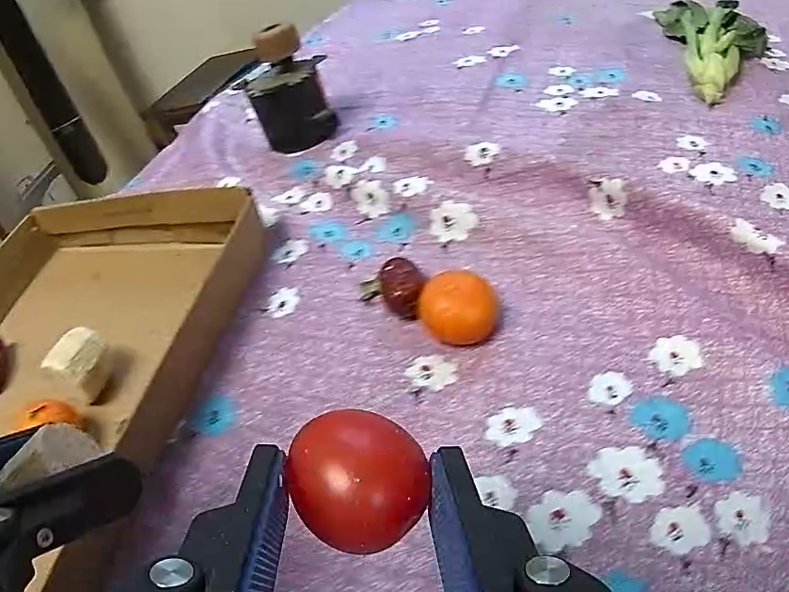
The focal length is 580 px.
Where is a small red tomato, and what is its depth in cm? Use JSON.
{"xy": [356, 473], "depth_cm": 10.8}
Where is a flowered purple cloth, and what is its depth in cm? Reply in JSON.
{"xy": [785, 363], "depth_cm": 18.4}
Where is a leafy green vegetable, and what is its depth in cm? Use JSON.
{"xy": [717, 36], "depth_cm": 33.9}
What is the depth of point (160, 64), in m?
1.872
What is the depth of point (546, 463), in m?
0.197
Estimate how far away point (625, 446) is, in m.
0.190
